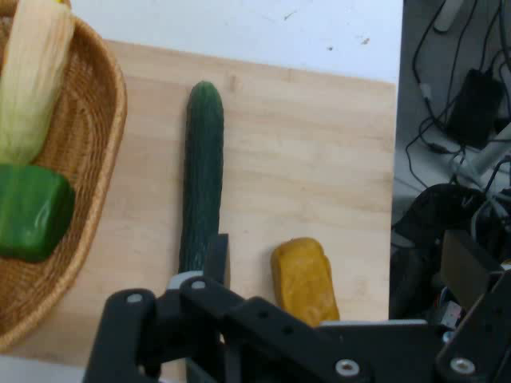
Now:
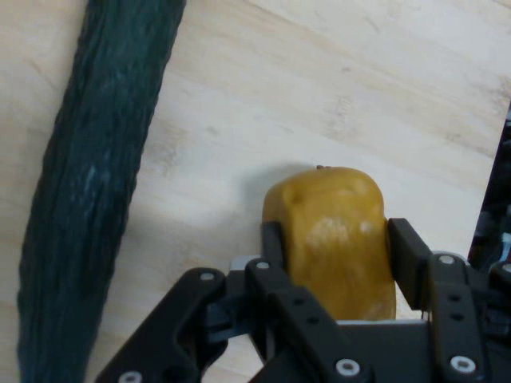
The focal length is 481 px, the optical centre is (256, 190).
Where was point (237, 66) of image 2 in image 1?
[251, 200]
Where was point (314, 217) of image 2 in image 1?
[296, 254]
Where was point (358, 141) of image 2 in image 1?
[316, 220]
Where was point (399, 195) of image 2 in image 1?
[344, 242]
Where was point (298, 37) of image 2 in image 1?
[276, 180]
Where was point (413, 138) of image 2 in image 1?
[344, 213]
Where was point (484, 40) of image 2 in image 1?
[369, 158]
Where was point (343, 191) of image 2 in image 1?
[306, 241]
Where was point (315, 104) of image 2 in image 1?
[292, 208]
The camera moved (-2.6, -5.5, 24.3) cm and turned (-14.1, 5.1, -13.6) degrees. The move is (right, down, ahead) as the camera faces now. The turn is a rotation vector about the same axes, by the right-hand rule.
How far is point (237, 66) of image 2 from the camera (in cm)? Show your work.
Match in image 1: (251, 200)
Lens distortion: small
Corrected for the turn = (251, 200) rotated by (14.1, -5.1, 13.6) degrees = (220, 74)
Shift in x = 220 - 237 = -17 px
Pixels from centre = 220 - 256 = -36 px
Depth = (focal length · move right - pixels from centre · move ahead) / shift = (481 · (-2.6) - (-36) · 24.3) / (-17) = (-1250.6 - (-874.8)) / (-17) = -375.8 / (-17) = 22.1 cm
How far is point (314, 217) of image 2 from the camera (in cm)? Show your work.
Match in image 1: (296, 254)
Lens distortion: small
Corrected for the turn = (296, 254) rotated by (14.1, -5.1, 13.6) degrees = (251, 139)
Shift in y = 139 - 217 = -78 px
Pixels from centre = 139 - 190 = -51 px
Depth = (focal length · move down - pixels from centre · move ahead) / shift = (481 · (-5.5) - (-51) · 24.3) / (-78) = (-2645.5 - (-1239.3)) / (-78) = -1406.2 / (-78) = 18.0 cm
